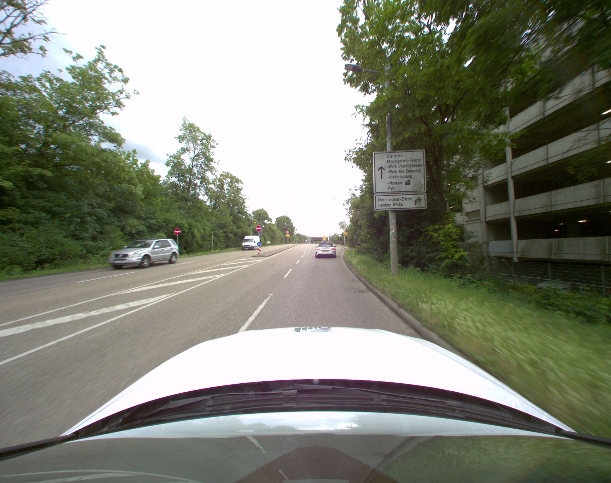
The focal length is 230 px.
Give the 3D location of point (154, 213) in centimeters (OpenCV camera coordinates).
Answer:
(-1444, -244, 2120)

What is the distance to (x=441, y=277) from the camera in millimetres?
7886

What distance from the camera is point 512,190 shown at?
16303 millimetres

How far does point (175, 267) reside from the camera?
12569 millimetres

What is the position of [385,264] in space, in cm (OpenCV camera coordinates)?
(361, 114, 1093)

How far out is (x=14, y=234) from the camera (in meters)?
11.0

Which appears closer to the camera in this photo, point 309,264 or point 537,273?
point 309,264

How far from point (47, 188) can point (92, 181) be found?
3359 mm

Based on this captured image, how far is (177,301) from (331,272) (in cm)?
639

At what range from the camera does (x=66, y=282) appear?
8498mm

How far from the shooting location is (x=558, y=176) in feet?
53.1

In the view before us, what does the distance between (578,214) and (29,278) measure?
104 ft

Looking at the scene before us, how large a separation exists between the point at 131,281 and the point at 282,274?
5683mm

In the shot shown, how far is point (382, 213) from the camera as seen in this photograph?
1288 cm

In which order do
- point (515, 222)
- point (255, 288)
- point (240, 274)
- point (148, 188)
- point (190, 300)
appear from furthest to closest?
point (148, 188)
point (515, 222)
point (240, 274)
point (255, 288)
point (190, 300)

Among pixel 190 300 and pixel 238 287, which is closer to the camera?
pixel 190 300

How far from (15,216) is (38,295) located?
8554mm

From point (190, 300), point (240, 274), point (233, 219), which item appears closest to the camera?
point (190, 300)

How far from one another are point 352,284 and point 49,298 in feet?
28.2

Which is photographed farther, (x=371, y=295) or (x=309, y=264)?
(x=309, y=264)

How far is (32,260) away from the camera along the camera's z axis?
11.3m

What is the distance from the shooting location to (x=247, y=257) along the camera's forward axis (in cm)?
1913

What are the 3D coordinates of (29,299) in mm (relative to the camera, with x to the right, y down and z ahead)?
(-7399, 1557, 6034)
